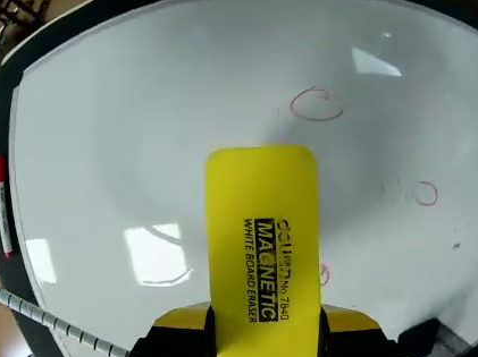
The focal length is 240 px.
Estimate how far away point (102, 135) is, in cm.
18.6
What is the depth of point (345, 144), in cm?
20.8
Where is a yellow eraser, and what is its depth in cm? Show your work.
Pixel: (262, 203)
Edges: (209, 263), (318, 260)
Span in pixels = sqrt((318 - 209)**2 + (263 - 260)**2) = 109 px
Real span ~ 4.1 cm
Depth = focal length * real span / span in pixels = 240 * 4.1 / 109 = 9.0 cm
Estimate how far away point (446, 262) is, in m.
0.235
